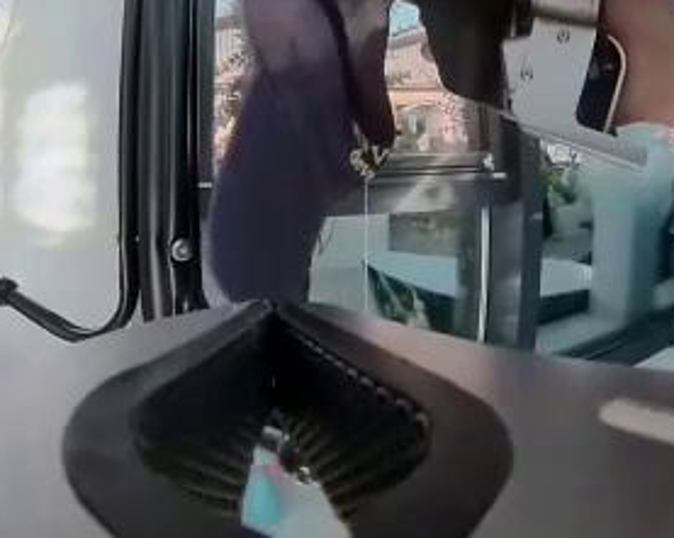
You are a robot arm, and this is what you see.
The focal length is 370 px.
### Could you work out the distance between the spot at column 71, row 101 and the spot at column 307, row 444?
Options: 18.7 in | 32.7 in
18.7 in

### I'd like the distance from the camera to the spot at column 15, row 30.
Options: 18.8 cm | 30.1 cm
30.1 cm

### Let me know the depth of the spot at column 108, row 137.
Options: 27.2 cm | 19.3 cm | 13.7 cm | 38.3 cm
38.3 cm

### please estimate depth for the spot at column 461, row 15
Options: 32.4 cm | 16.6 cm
16.6 cm

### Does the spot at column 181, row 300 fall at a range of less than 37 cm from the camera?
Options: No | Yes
Yes

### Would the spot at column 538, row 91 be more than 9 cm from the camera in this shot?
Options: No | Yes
Yes

